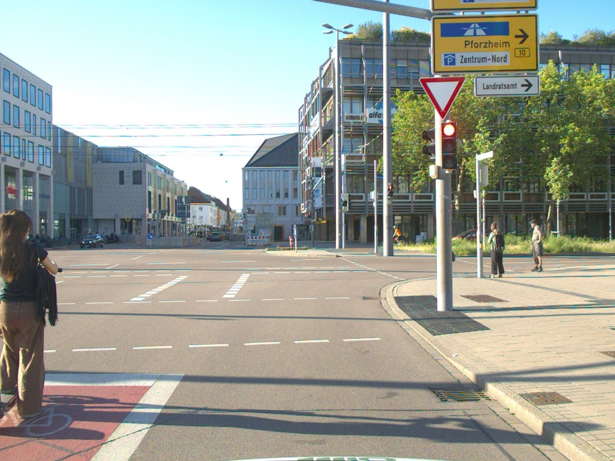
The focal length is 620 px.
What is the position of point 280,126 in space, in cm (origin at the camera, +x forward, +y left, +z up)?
(3431, 152, 546)

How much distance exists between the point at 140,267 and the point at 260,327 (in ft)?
49.6

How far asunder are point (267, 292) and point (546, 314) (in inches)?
252

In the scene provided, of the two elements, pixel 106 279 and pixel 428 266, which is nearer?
pixel 106 279

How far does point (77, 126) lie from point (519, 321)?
28.9 m

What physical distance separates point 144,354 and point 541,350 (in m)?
4.74

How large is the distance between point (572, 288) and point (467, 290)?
2403 mm

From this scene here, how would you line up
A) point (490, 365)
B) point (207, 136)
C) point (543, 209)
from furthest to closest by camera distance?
point (543, 209)
point (207, 136)
point (490, 365)

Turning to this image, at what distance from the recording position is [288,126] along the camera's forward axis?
113 feet

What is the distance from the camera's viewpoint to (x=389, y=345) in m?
8.14

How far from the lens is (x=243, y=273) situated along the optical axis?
66.7 ft

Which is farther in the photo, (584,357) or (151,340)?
(151,340)

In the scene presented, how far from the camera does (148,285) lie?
16.6 meters

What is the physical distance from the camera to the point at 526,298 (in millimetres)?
12803

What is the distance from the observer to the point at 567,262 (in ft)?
82.3

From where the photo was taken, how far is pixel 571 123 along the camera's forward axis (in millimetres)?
54951

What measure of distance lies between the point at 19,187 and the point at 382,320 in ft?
247

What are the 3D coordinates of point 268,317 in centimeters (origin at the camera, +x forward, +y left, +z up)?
(1050, 67, -140)

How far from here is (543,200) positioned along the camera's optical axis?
68266mm

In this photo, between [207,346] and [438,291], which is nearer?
[207,346]

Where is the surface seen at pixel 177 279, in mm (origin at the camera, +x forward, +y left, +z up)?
(18010, 3751, -1358)

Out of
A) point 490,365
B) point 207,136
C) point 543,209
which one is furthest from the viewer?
point 543,209

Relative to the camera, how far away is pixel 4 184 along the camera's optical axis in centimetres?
7106
